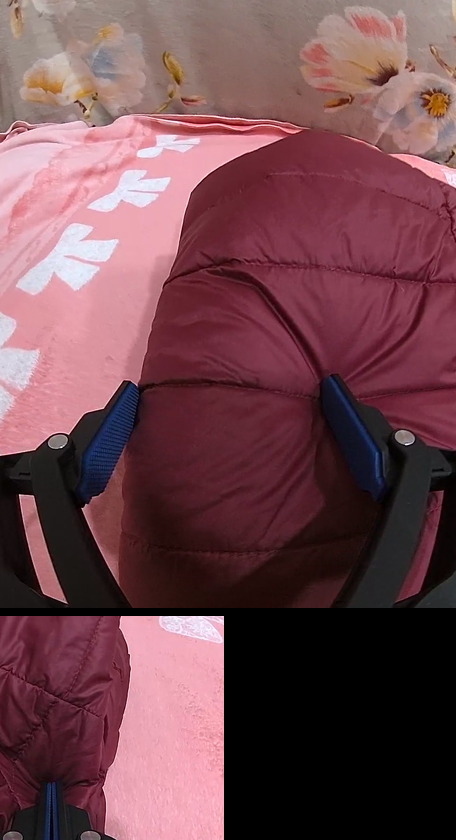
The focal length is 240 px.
Query: Does the gap between the lens and pixel (29, 638) exceed 20 centimeters?
Result: No
Query: Given pixel (144, 739) and pixel (183, 700), return the one closer to the camera.
Result: pixel (144, 739)
Query: Which one is closer up, pixel (116, 796) or pixel (24, 634)?
Result: pixel (24, 634)
Query: Please report the distance between the lens and pixel (163, 687). Measure in centimeters. Number only.
Result: 23.2
Query: How far into the scene is pixel (143, 705), counting from the camera, in centimeters? Number only.
Result: 20.9
